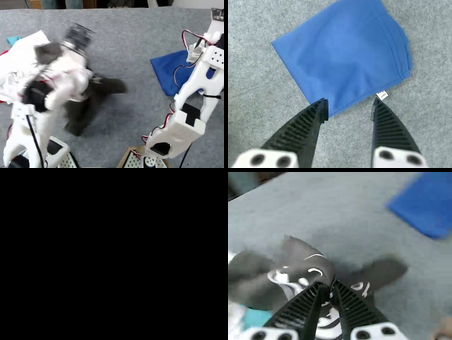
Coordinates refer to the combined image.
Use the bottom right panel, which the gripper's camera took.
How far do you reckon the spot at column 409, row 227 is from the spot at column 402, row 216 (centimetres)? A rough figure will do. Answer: Looks like 3cm.
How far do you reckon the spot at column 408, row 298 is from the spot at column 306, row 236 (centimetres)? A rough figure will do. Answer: Looks like 25cm.
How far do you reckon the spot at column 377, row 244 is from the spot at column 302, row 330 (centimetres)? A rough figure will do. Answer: Looks like 30cm.
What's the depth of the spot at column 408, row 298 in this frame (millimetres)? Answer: The depth is 311mm.
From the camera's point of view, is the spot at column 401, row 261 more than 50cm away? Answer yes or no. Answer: No
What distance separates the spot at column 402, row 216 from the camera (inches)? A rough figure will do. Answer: 14in or so.
